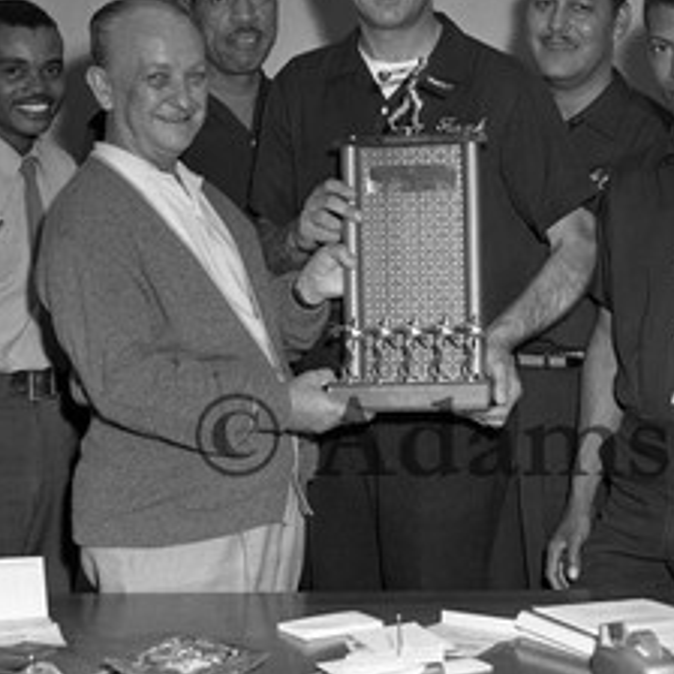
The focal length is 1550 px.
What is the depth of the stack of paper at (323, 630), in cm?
258.7
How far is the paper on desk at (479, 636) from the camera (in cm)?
260.0
